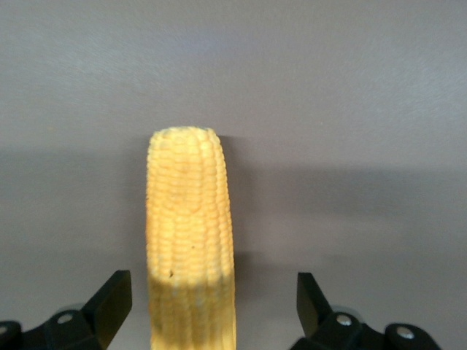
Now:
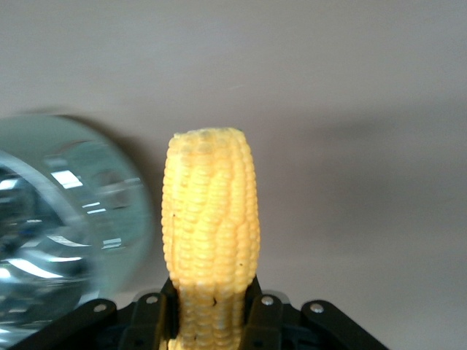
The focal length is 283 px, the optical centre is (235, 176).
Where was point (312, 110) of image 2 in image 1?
out of view
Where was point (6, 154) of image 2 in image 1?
out of view
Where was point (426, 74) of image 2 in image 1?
[133, 29]
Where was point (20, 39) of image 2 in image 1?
out of view
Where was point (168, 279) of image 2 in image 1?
on the gripper
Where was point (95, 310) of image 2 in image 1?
on the gripper
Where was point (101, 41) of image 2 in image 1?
out of view
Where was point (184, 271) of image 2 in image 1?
moved
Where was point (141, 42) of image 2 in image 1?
out of view
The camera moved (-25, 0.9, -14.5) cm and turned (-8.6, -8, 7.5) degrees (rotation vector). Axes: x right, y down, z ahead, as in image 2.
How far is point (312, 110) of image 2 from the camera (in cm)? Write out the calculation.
Match in image 1: out of view, so can't triangulate
Depth ≈ 32.0 cm
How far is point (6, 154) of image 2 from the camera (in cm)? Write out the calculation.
Match in image 1: out of view, so can't triangulate
Depth ≈ 23.5 cm
